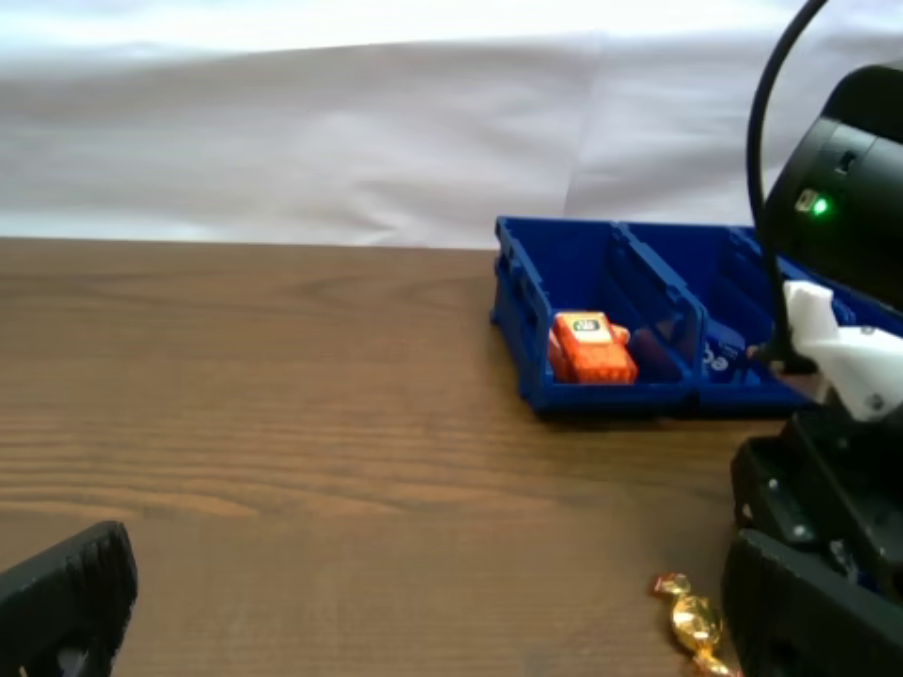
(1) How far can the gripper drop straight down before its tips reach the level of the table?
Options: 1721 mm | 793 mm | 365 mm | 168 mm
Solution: 168 mm
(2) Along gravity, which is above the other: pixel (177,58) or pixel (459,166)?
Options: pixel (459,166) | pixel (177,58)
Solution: pixel (177,58)
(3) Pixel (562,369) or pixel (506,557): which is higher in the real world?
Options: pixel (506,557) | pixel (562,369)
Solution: pixel (562,369)
